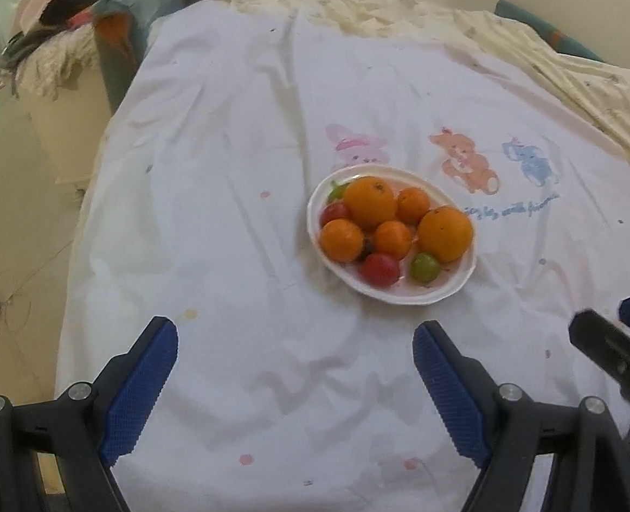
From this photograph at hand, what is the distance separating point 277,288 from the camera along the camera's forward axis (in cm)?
30.8

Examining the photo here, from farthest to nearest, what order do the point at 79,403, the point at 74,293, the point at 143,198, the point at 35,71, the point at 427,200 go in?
the point at 35,71 > the point at 427,200 > the point at 143,198 > the point at 74,293 > the point at 79,403

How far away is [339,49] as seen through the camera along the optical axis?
652 millimetres

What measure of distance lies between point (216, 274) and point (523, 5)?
76.23 inches

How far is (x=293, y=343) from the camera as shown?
280mm

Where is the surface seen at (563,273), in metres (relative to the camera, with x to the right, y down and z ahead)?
(0.334, 0.029, 0.359)

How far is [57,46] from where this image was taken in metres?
0.468

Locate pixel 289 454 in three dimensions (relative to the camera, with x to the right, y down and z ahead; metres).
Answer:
(-0.017, 0.148, 0.216)

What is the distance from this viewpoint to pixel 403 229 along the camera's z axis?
343 millimetres

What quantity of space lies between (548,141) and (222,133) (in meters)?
0.644

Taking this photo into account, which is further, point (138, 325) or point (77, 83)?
point (77, 83)

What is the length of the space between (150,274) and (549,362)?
41.3 cm

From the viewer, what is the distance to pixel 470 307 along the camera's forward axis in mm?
324

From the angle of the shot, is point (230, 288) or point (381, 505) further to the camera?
point (230, 288)

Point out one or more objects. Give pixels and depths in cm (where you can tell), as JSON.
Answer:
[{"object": "white oval plate", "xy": [401, 300], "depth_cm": 30.5}, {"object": "cream blanket", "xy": [591, 75]}]

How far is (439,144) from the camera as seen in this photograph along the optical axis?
482 mm

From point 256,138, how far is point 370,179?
173 mm

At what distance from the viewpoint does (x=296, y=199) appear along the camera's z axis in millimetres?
378
